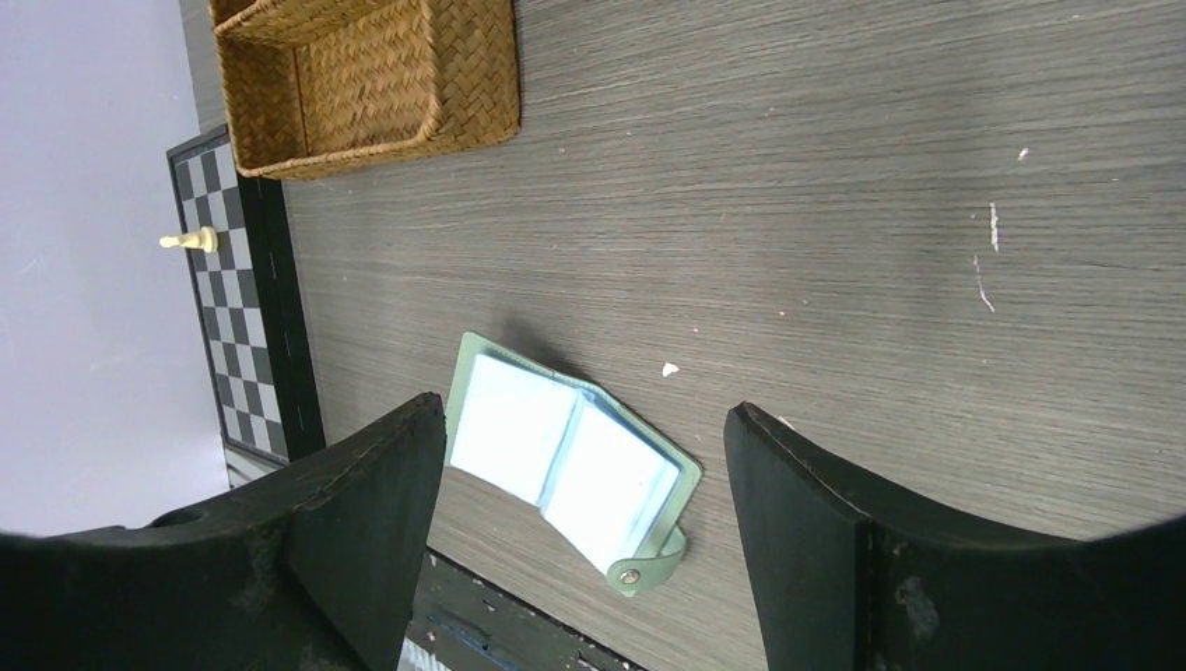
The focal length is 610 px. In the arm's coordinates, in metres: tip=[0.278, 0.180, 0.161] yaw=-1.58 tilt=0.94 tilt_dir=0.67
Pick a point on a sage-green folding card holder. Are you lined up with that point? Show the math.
Sage-green folding card holder: pixel (565, 453)
Spot straight below the gripper: (814, 324)
Gap right in the picture ~ -0.139 m
Gap up in the picture ~ -0.093 m
Picture right, in the arm's axes = (cos(yaw), sin(yaw)) = (cos(-1.58), sin(-1.58)) = (-0.009, -1.000)
Picture up, in the arm's axes = (-sin(yaw), cos(yaw)) = (1.000, -0.009)
Move = gap right * picture right + gap up * picture up = -0.139 * (-0.009, -1.000) + (-0.093) * (1.000, -0.009) = (-0.092, 0.140) m
New position = tip + move = (0.278, 0.180) + (-0.092, 0.140) = (0.186, 0.320) m
Distance to move = sqrt((-0.092)**2 + 0.140**2) = 0.168 m
Lined up (within 0.02 m)? 0.168 >= 0.02, so no
